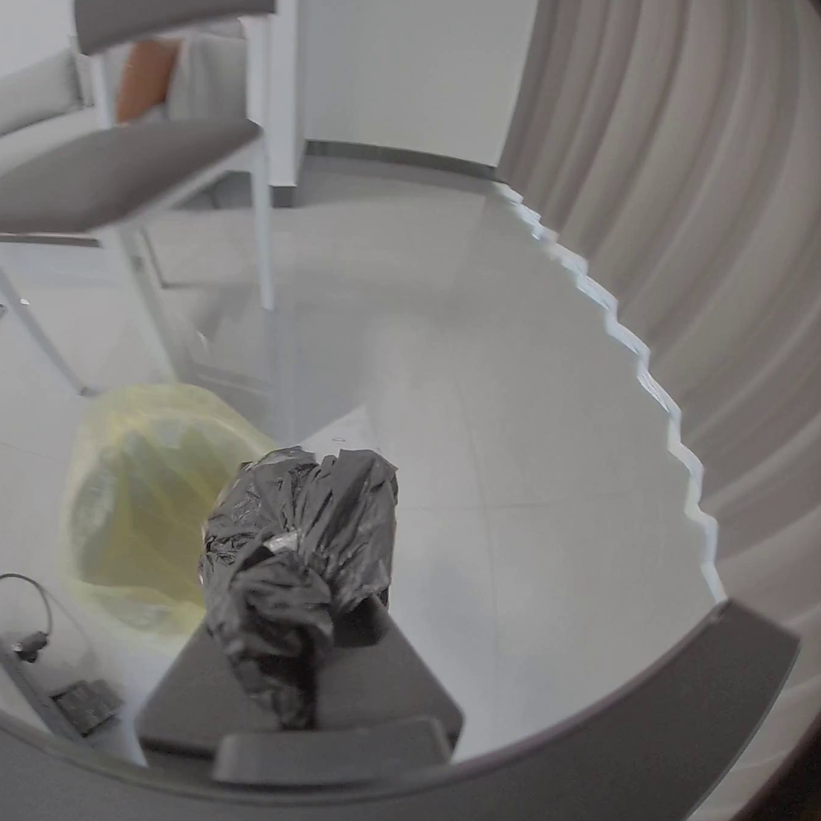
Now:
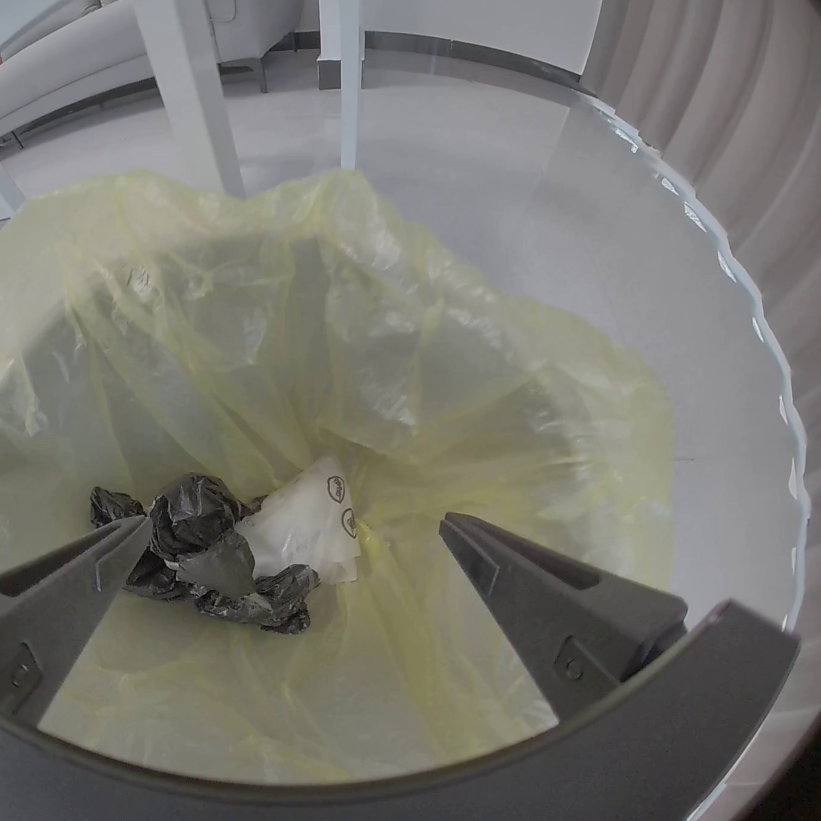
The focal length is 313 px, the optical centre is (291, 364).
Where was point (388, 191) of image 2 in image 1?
[297, 316]
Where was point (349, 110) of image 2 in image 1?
[266, 264]
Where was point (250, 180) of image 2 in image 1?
[194, 307]
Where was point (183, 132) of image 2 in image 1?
[153, 352]
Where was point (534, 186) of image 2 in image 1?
[415, 299]
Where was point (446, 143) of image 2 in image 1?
[351, 266]
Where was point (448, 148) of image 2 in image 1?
[351, 270]
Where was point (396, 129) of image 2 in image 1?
[314, 254]
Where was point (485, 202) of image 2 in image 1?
[369, 320]
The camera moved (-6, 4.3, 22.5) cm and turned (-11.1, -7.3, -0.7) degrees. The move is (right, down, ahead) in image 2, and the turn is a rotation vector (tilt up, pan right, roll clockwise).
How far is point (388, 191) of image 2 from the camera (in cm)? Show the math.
In image 1: (297, 316)
Lens distortion: too large to triangulate
Depth ≈ 50.0 cm
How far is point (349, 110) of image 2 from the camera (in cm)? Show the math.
In image 1: (266, 264)
Lens distortion: too large to triangulate
Depth ≈ 39.8 cm
